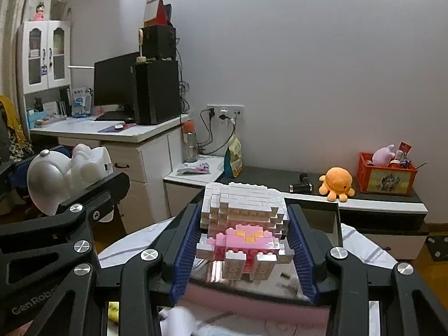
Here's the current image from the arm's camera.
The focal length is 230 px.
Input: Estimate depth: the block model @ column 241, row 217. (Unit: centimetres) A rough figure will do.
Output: 10
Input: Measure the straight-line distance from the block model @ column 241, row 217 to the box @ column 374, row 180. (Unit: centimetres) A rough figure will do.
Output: 123
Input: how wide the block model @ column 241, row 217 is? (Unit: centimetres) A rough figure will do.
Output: 4
